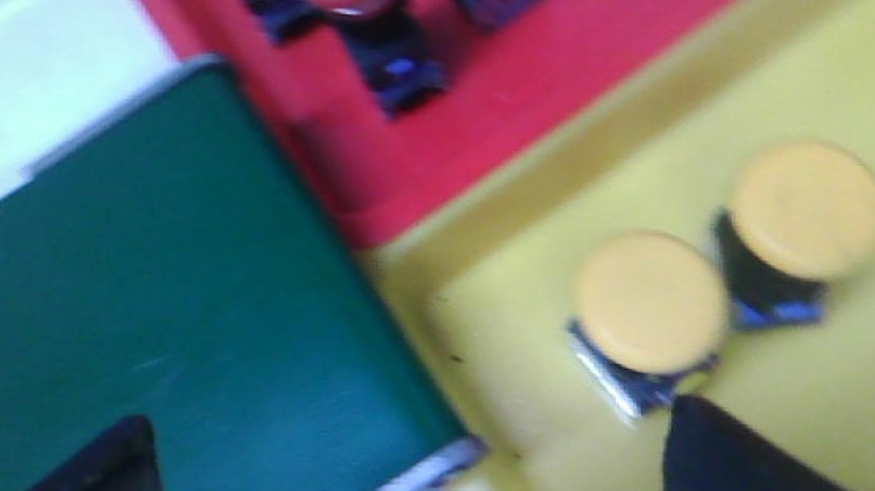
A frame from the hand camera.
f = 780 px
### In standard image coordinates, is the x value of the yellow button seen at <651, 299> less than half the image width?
no

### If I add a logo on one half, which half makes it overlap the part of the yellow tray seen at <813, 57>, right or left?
right

